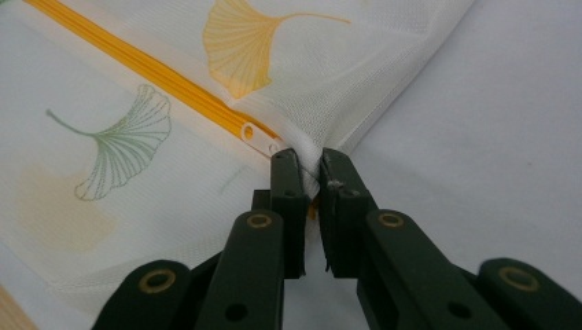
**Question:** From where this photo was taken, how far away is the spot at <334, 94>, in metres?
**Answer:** 0.108 metres

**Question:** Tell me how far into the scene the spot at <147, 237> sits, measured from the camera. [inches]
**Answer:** 5.0 inches

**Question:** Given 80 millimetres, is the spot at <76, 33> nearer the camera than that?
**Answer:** no

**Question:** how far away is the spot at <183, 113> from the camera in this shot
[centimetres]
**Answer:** 12.8 centimetres

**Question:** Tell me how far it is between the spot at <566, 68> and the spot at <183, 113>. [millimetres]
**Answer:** 155 millimetres

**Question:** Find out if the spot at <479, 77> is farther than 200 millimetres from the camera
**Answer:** no

